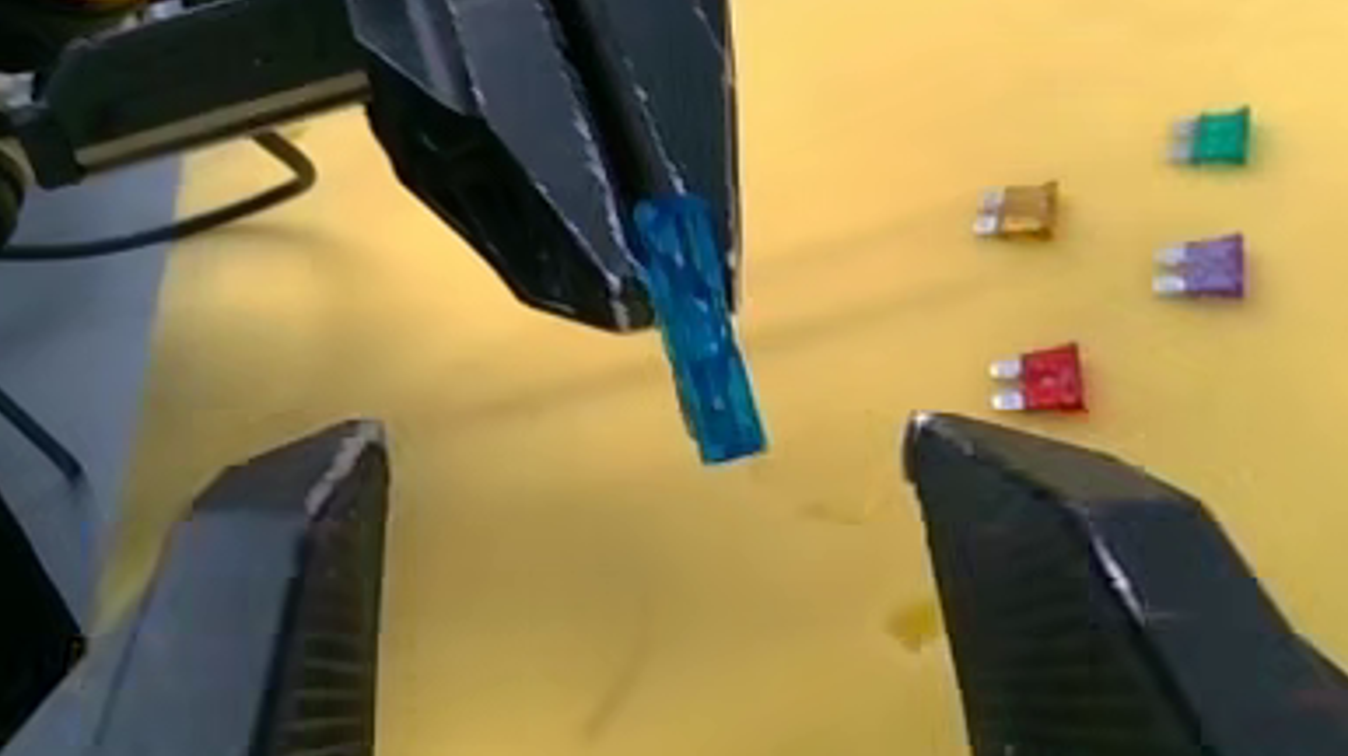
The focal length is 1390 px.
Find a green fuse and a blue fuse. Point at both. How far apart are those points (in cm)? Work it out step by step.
Green fuse: pixel (1216, 141), depth: about 33.8 cm
Blue fuse: pixel (681, 250), depth: about 10.3 cm
Gap across the image: about 16.2 cm
Depth gap = 33.8 - 10.3 = 23.5 cm
Distance = sqrt(gap across the image^2 + depth gap^2) = sqrt(16.2^2 + 23.5^2) = 28.5 cm
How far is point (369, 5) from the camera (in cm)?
13.8
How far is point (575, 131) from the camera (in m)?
0.112
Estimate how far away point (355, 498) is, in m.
0.084
